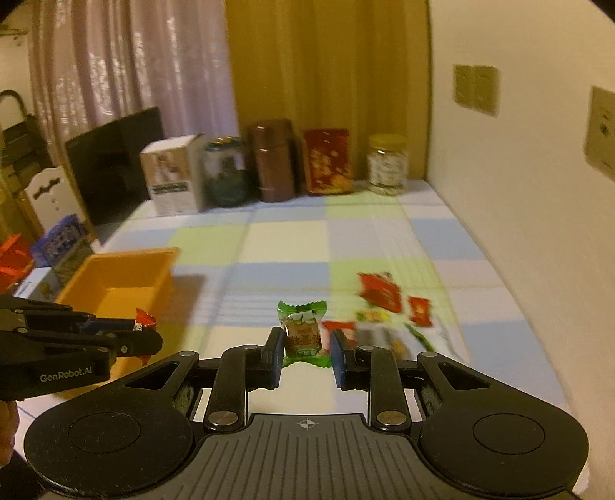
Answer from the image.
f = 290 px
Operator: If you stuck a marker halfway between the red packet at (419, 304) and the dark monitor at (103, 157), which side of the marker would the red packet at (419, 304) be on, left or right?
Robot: right
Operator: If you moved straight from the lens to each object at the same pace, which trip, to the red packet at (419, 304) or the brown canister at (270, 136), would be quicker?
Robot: the red packet
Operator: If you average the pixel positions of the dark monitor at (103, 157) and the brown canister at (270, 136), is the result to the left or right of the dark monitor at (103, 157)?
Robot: right
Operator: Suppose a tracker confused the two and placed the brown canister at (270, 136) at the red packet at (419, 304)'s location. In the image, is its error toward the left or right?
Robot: right
